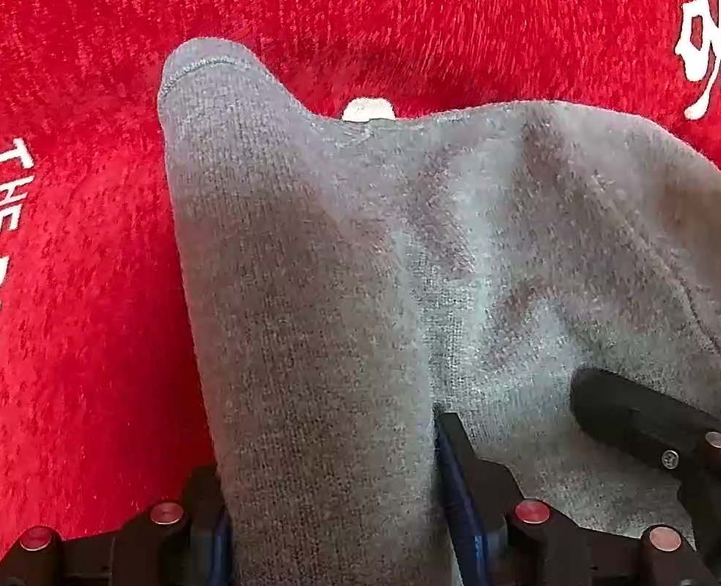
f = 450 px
**Question:** Give the depth of the spot at pixel x=572, y=59 relative to the camera.
**Answer:** 24.3cm.

**Question:** Which is the closer of the two, the spot at pixel x=557, y=26 or the spot at pixel x=482, y=404?
**Answer:** The spot at pixel x=482, y=404.

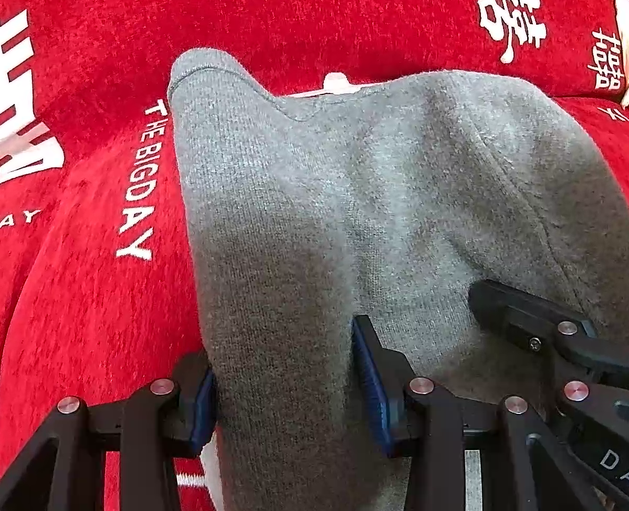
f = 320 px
**Question:** Give the depth of the spot at pixel x=511, y=173 relative to the camera.
**Answer:** 10.8cm.

**Question:** Which is the closer of the two, the spot at pixel x=135, y=158 or the spot at pixel x=369, y=143?
**Answer:** The spot at pixel x=369, y=143.

